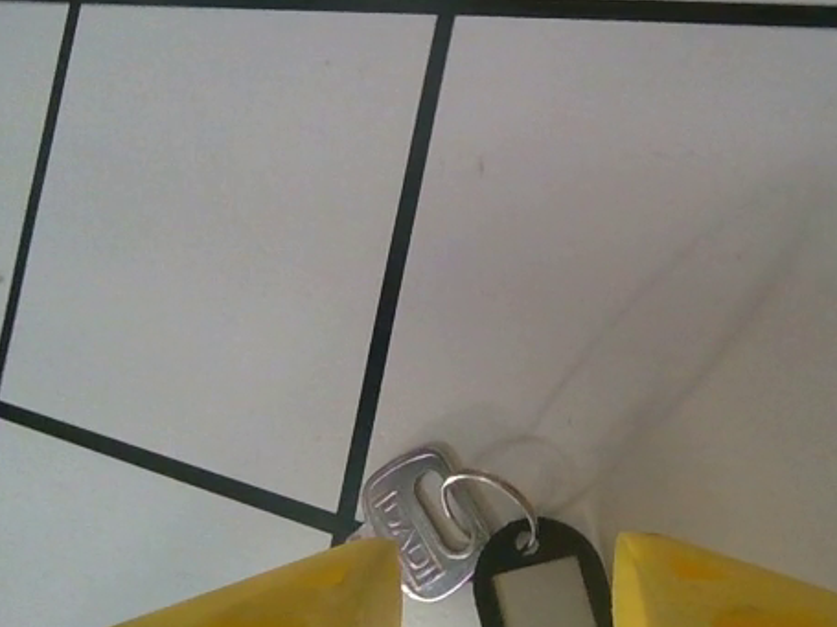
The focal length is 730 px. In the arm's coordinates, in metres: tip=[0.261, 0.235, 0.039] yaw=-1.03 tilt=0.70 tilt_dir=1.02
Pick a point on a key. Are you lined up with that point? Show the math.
Key: pixel (412, 523)
Spot straight below the gripper: (567, 536)
Error right in the picture ~ -0.029 m
Error up in the picture ~ 0.001 m
Picture right, in the arm's axes = (cos(yaw), sin(yaw)) = (cos(-1.03), sin(-1.03)) = (0.515, -0.857)
Picture up, in the arm's axes = (-sin(yaw), cos(yaw)) = (0.857, 0.515)
Move = error right * picture right + error up * picture up = -0.029 * (0.515, -0.857) + 0.001 * (0.857, 0.515) = (-0.014, 0.025) m
New position = tip + move = (0.261, 0.235) + (-0.014, 0.025) = (0.247, 0.260) m
Length of the move = sqrt((-0.014)**2 + 0.025**2) = 0.029 m
Lined up (within 0.02 m)? 0.029 >= 0.02, so no
